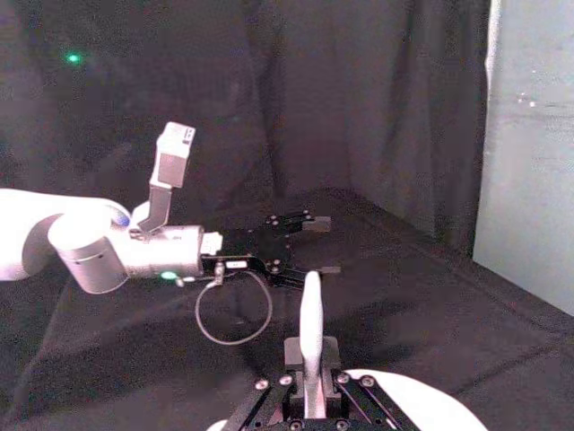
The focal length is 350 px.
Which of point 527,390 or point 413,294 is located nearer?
point 527,390

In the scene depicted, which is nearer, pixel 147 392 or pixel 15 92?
pixel 147 392

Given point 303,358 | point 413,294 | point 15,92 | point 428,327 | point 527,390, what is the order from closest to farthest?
point 303,358 → point 527,390 → point 428,327 → point 413,294 → point 15,92

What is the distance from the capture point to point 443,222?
894mm

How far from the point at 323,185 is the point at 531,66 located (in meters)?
0.491

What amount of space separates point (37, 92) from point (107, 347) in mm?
532

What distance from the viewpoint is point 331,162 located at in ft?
2.890

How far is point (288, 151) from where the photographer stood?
846mm

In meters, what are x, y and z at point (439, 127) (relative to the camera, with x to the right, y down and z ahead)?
(0.354, -0.205, 0.816)

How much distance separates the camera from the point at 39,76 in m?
0.661

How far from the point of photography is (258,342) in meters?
0.426

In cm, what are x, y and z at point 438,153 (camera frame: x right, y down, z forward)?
(36.2, -15.1, 84.0)

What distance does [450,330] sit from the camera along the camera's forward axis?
16.22 inches

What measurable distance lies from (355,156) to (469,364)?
1.945 feet

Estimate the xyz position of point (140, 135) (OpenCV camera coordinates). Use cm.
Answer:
(-30.9, -17.2, 74.4)

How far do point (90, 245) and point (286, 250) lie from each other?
0.664ft

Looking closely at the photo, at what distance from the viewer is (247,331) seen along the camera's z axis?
44.2cm

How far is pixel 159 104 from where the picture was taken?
729mm

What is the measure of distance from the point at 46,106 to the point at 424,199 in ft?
2.849

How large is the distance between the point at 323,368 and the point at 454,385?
28.1 cm

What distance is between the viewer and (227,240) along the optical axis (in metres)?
0.399

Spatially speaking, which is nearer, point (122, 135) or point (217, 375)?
point (217, 375)

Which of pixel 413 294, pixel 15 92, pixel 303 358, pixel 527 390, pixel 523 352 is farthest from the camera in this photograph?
pixel 15 92
